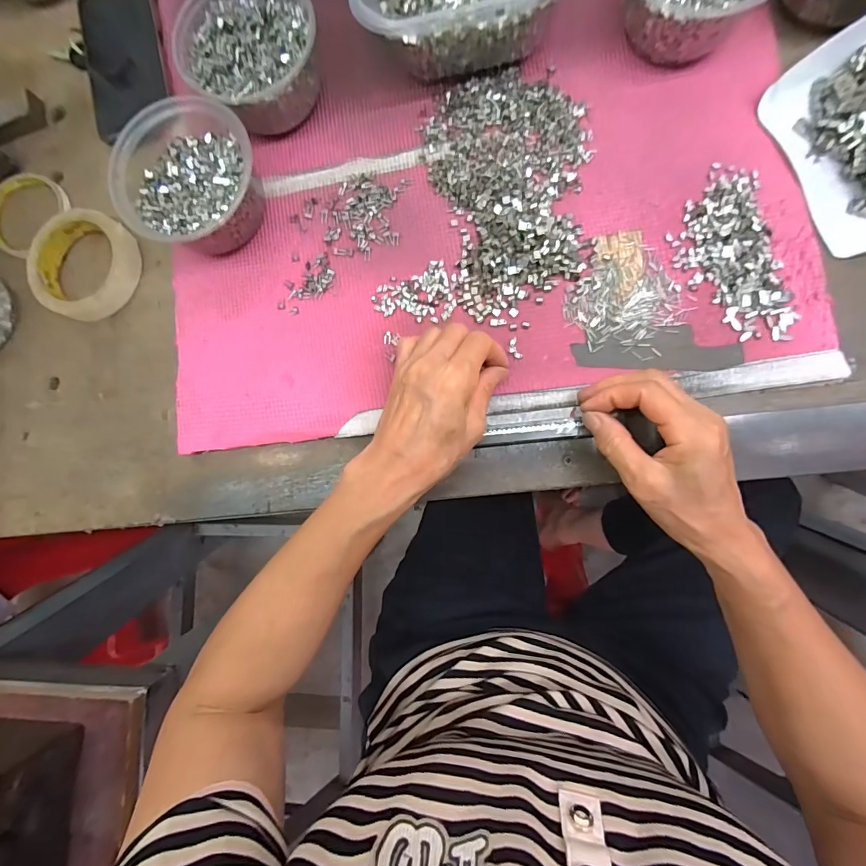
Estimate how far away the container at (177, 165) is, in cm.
36.4
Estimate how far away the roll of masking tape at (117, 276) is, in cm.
40.4
